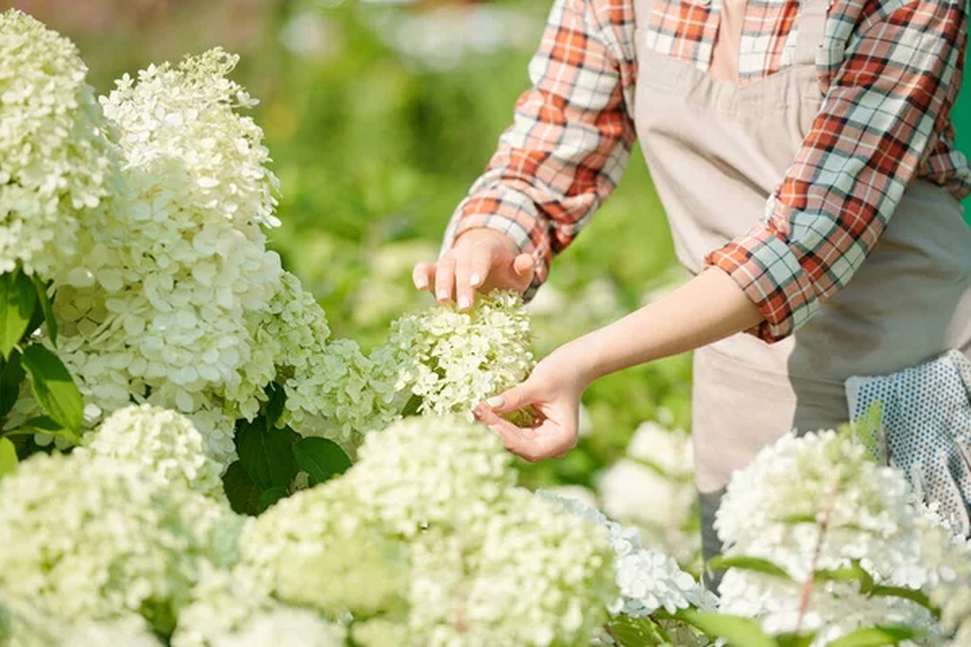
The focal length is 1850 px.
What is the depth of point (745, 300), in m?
2.137
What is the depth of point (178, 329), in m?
1.815
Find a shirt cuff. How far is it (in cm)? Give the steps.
Position in the image: (769, 280)
Endpoints: (740, 236), (798, 327)
Span in the image = √((798 - 740)² + (327 - 236)²) = 108 px
Physical span ≈ 12.5 cm
Distance = focal length × physical span / span in the image = 1850 × 12.5 / 108 = 214.1 cm
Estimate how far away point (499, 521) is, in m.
1.570
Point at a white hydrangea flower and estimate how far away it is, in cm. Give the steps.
Position in the image: (178, 254)
Endpoints: (165, 406), (195, 57)
Span in the image = √((195 - 165)² + (406 - 57)²) = 350 px
Physical span ≈ 34.9 cm
Distance = focal length × physical span / span in the image = 1850 × 34.9 / 350 = 184.5 cm
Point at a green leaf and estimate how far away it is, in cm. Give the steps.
Position in the image: (54, 387)
Endpoints: (29, 345), (80, 431)
Span in the image = √((80 - 29)² + (431 - 345)²) = 100 px
Physical span ≈ 9.3 cm
Distance = focal length × physical span / span in the image = 1850 × 9.3 / 100 = 172.1 cm
